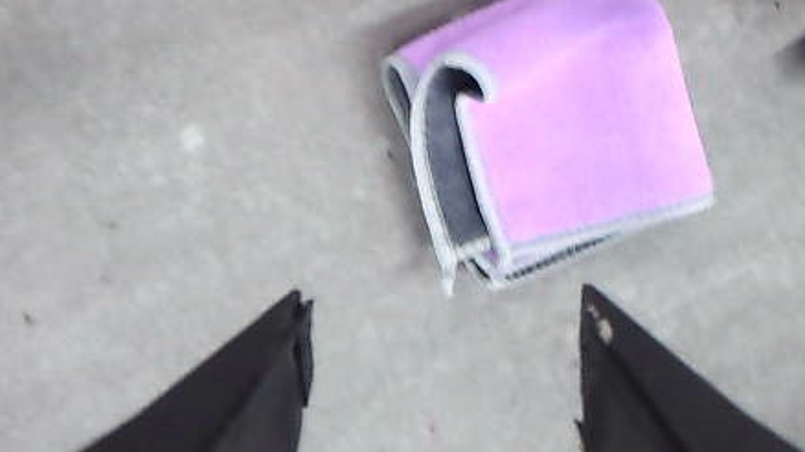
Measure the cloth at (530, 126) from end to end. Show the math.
True span ≈ 12.7 cm
Opposite edges: (415, 172), (680, 68)
Span in pixels = √((680 − 415)² + (172 − 68)²) = 285 px
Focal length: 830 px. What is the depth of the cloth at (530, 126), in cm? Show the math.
Distance = focal length × true span ÷ span in pixels = 830 × 12.7 ÷ 285 = 37.0 cm
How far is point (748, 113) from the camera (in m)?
0.413
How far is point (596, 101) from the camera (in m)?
0.370
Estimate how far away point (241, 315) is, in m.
0.327
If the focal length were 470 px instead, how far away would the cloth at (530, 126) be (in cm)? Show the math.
Distance = focal length × true span ÷ span in pixels = 470 × 12.7 ÷ 285 = 20.9 cm
